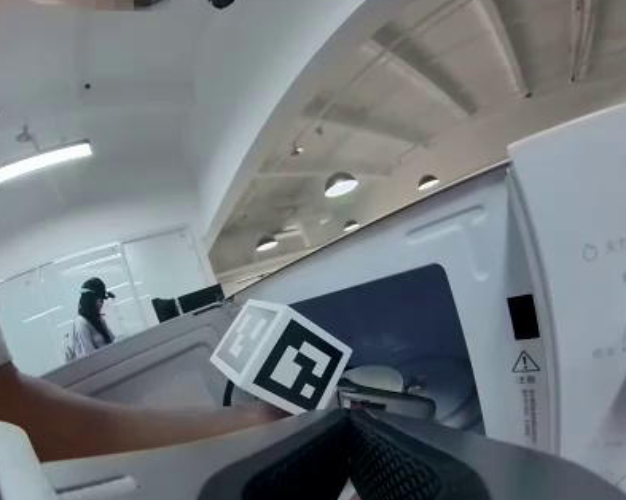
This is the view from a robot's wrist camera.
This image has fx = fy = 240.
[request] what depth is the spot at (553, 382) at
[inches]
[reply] approx. 2 in
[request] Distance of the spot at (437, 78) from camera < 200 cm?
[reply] no
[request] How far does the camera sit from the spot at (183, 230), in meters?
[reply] approx. 3.25 m
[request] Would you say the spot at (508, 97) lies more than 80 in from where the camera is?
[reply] yes
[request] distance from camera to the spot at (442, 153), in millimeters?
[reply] approx. 4724 mm
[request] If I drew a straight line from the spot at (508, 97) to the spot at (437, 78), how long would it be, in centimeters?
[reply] approx. 178 cm
